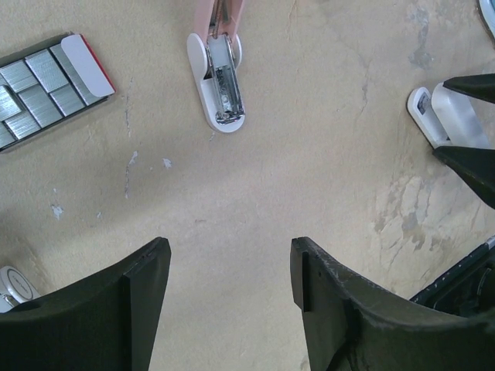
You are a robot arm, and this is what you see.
1. In the direction the gripper is pointing, how far off is the pink mini stapler at pixel <213, 40> (metres)?
0.119m.
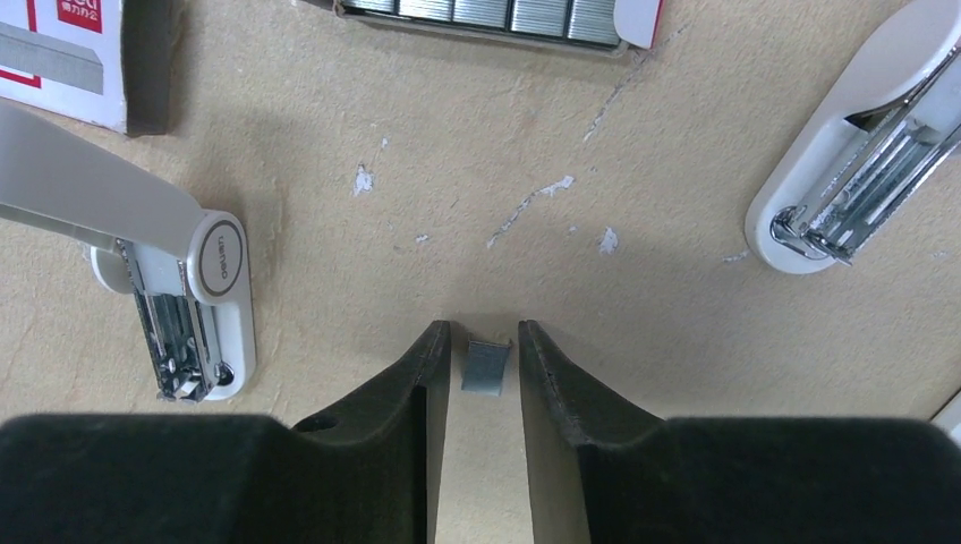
2. In the direction the gripper is pointing, how far off is the small white stapler at pixel <878, 136> (metres)?
0.011m.
